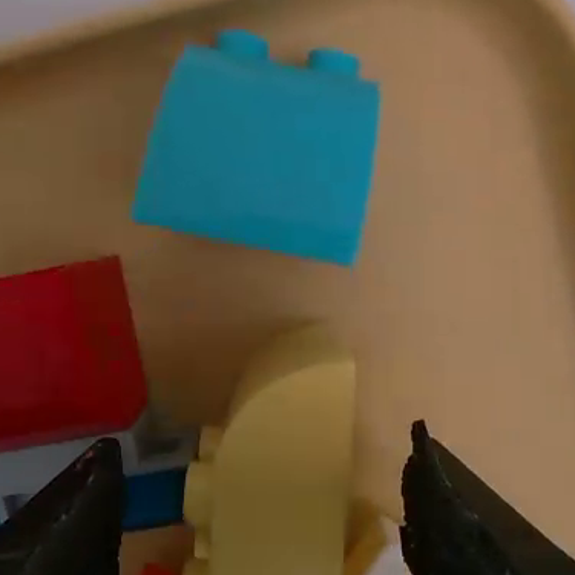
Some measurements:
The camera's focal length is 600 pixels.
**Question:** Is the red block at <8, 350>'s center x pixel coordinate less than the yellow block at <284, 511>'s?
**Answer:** yes

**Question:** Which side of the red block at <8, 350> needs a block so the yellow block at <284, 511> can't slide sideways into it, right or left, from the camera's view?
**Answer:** right

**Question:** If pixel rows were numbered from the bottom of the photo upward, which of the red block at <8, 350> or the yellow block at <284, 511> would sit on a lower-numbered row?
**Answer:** the yellow block

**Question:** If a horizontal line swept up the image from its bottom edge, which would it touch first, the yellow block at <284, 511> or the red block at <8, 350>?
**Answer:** the yellow block

